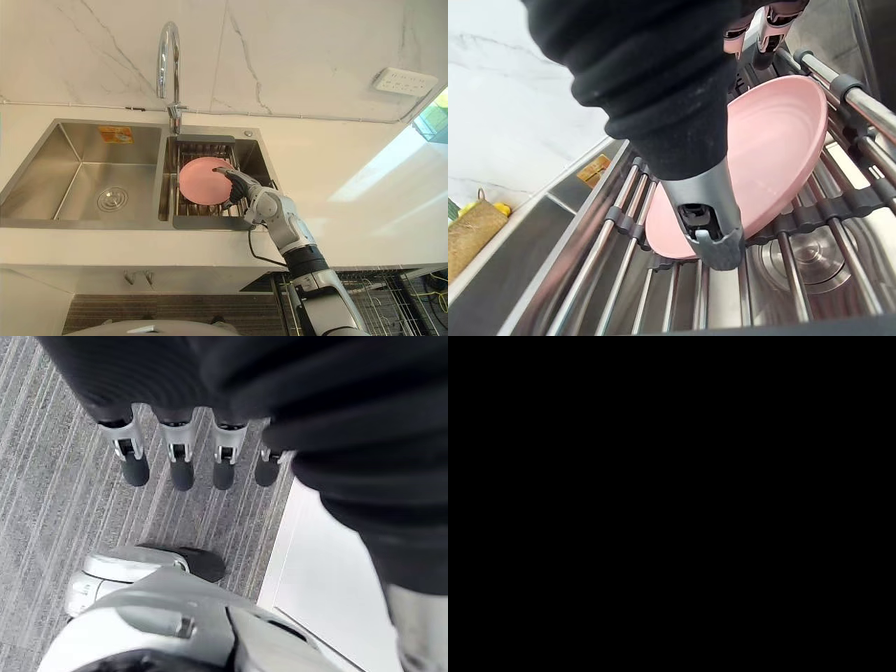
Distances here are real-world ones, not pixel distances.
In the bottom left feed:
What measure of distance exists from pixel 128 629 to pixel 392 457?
0.113 m

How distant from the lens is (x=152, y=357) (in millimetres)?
70

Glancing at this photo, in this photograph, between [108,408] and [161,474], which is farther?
[161,474]

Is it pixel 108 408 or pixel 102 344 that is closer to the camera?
pixel 102 344

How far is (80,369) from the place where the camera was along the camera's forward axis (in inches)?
3.04

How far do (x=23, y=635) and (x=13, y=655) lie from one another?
41mm

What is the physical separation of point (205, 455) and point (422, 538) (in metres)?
0.542

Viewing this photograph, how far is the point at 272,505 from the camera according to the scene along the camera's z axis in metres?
0.607

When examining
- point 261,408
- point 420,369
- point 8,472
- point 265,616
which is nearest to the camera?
point 420,369

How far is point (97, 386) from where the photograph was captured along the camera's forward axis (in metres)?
0.084

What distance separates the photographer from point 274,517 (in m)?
0.608

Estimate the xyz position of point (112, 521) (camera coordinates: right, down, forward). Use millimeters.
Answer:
(-213, 32, 569)

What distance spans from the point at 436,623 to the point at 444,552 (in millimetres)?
31

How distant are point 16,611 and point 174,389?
2.093 ft

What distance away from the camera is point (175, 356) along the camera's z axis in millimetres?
69

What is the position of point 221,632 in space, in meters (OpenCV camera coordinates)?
(-0.001, 0.050, 0.116)

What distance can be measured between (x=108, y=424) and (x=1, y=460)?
1.834 feet

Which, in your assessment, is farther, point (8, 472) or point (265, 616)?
point (8, 472)

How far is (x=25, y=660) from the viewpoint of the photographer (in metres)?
0.556

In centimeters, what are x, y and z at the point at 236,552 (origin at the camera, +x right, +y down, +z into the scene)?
(2.8, 9.8, 59.8)

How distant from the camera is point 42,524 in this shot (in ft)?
1.825

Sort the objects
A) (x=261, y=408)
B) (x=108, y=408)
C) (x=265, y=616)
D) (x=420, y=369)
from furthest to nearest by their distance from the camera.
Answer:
(x=265, y=616)
(x=108, y=408)
(x=261, y=408)
(x=420, y=369)

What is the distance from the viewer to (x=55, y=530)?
0.558 m
